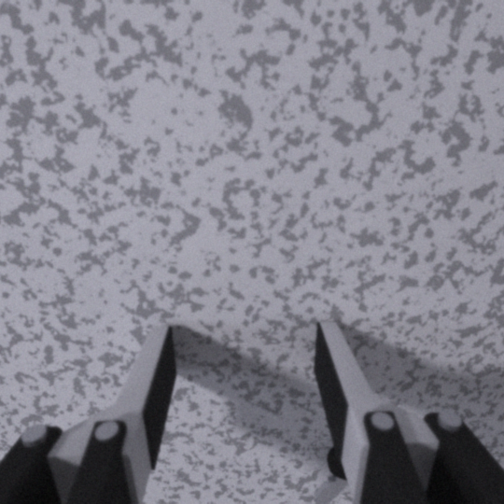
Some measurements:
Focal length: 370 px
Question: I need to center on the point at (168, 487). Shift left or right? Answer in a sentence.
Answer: Relative to the end effector, the point at (168, 487) falls on the left.

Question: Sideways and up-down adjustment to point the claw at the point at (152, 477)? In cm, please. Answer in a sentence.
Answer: Lining up the fingers on the point at (152, 477) means moving them 3.9 cm to the left and 6.8 cm down.

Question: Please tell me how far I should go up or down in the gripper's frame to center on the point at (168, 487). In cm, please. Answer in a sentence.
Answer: Measured in the wrist cam image, the point at (168, 487)'s vertical distance from the end effector's aim line is 7.4 cm down.

